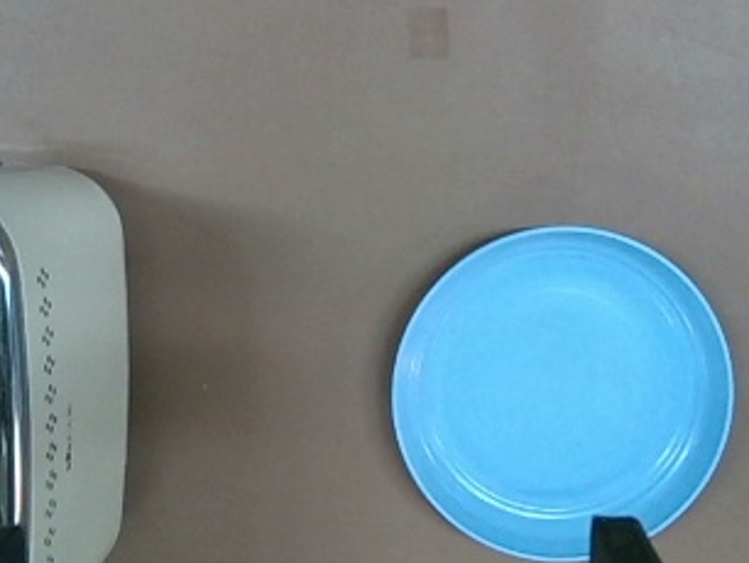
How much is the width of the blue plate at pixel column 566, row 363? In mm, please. 199 mm
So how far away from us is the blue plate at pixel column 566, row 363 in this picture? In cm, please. 56.7 cm
